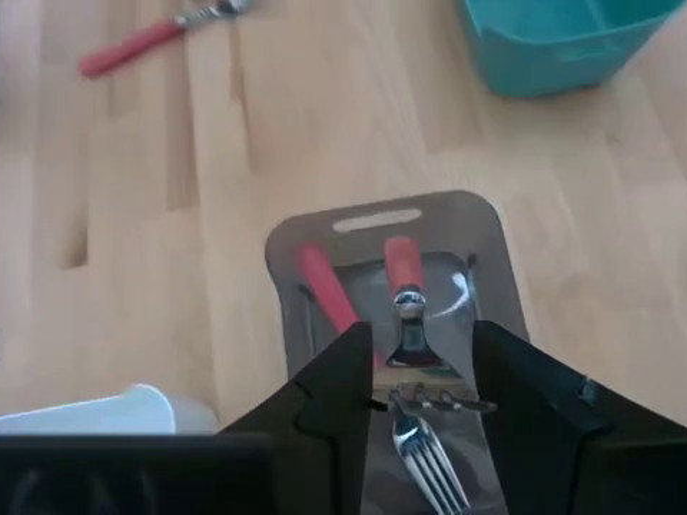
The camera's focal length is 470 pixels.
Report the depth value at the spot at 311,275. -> 0.295 m.
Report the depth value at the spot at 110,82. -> 0.426 m.
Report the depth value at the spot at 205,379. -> 0.336 m.
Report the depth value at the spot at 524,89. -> 0.351 m.
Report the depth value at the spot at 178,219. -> 0.378 m.
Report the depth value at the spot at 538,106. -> 0.369 m.
